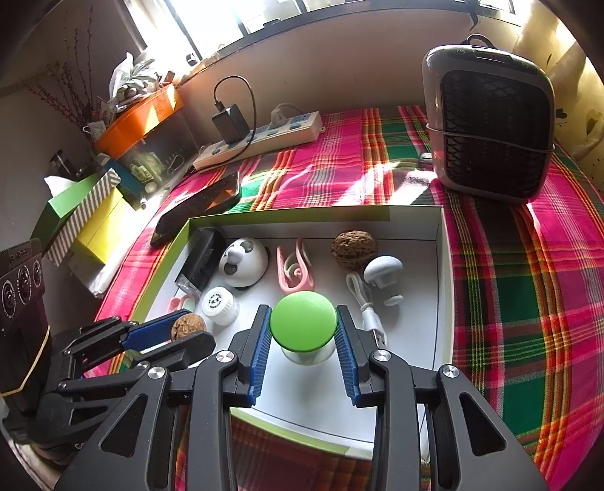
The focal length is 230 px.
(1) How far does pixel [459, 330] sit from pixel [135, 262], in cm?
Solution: approx 40.8 cm
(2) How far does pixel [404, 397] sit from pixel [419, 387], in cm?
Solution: approx 1.3 cm
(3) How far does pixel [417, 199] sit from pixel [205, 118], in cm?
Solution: approx 56.0 cm
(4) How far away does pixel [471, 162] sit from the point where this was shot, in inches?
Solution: It's about 5.4 in away.
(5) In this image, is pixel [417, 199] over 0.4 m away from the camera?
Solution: no
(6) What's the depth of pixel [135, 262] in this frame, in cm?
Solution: Estimated at 30.3 cm.
